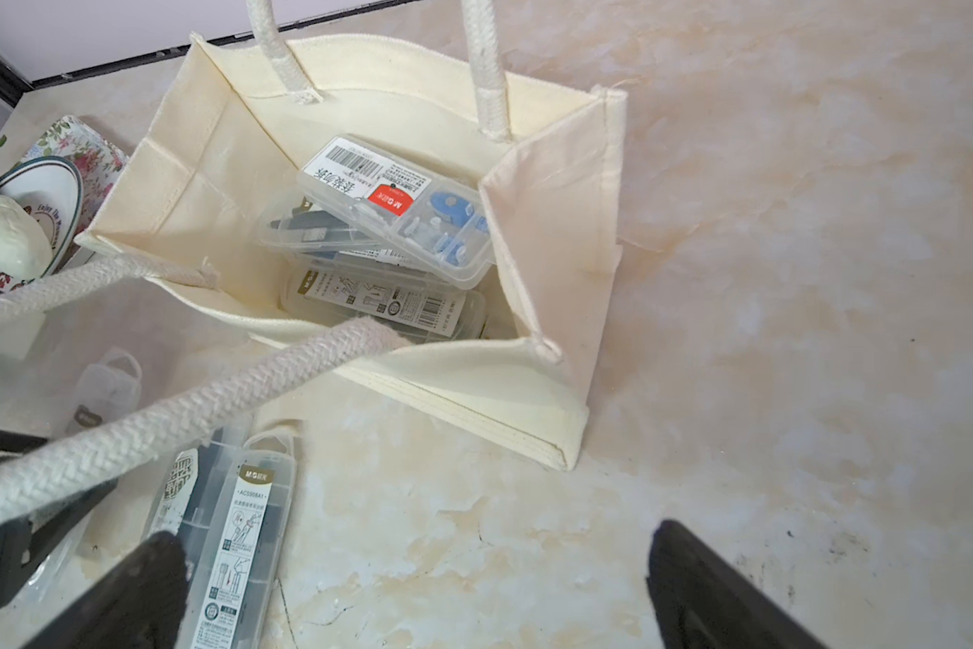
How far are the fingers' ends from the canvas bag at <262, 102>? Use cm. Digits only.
25.0

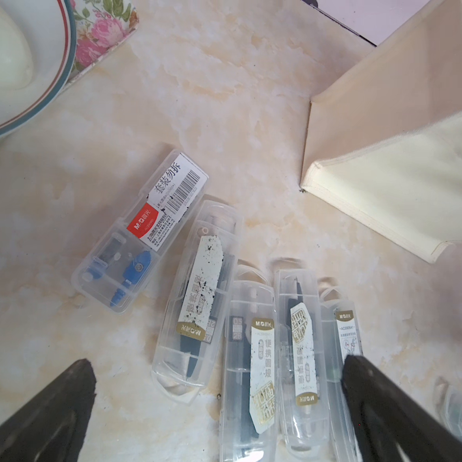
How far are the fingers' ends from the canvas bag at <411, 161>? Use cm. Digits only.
23.7

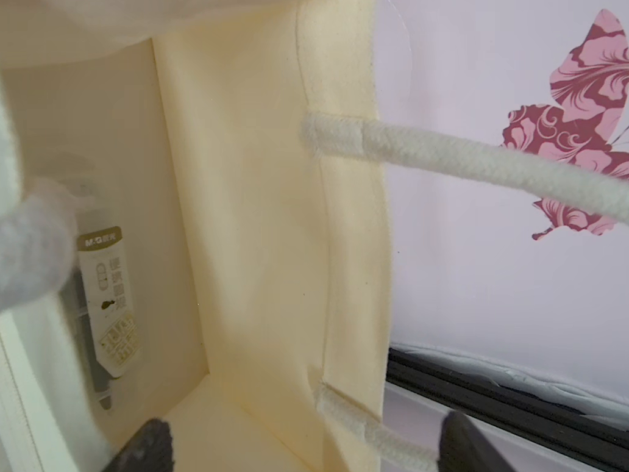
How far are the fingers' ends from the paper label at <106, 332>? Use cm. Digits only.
16.2

